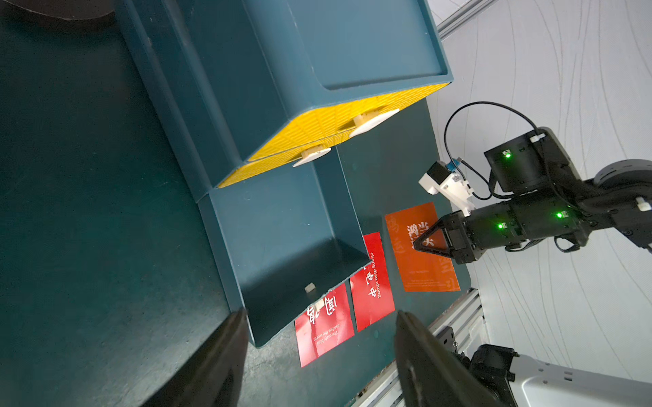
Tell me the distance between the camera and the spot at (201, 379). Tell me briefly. Around 62 mm.
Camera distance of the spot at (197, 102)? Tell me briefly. I'd estimate 159 mm.
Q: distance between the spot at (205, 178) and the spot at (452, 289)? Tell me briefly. They're about 395 mm apart.
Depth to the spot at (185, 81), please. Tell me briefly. 162 mm from the camera.
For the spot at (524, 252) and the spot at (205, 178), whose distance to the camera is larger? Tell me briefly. That's the spot at (524, 252).
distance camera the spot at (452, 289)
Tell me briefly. About 376 mm from the camera.
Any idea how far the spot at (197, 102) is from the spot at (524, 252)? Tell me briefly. That's roughly 790 mm.
